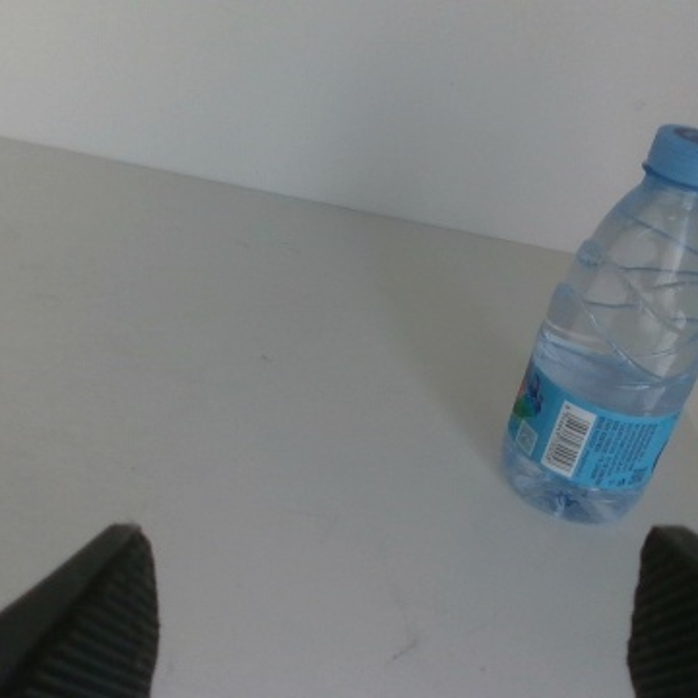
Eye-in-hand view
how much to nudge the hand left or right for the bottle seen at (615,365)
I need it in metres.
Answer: right: 0.097 m
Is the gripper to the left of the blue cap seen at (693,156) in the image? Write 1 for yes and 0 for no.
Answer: 1
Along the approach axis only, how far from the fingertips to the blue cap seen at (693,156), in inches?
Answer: 8.7 in
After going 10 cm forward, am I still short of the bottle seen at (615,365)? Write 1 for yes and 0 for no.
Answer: 1
